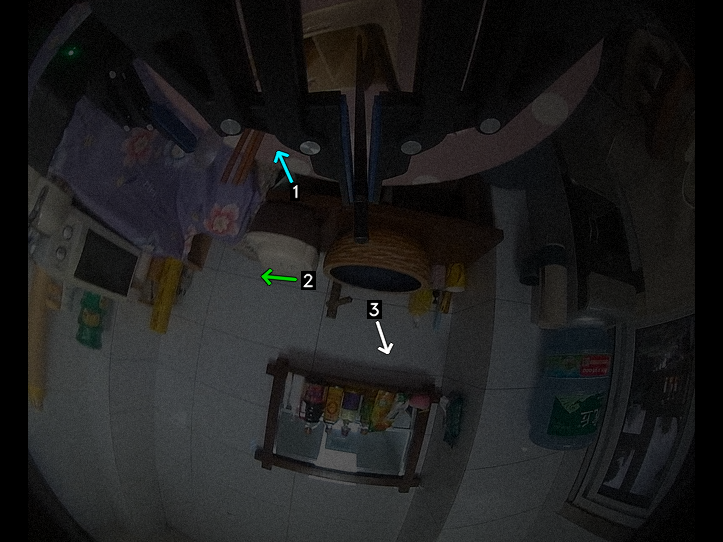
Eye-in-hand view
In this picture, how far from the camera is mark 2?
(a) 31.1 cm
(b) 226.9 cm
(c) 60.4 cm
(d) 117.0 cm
d

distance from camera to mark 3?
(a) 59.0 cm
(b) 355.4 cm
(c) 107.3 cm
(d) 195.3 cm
c

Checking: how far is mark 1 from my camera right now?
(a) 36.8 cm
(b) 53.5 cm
b

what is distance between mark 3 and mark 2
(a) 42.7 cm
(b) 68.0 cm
b

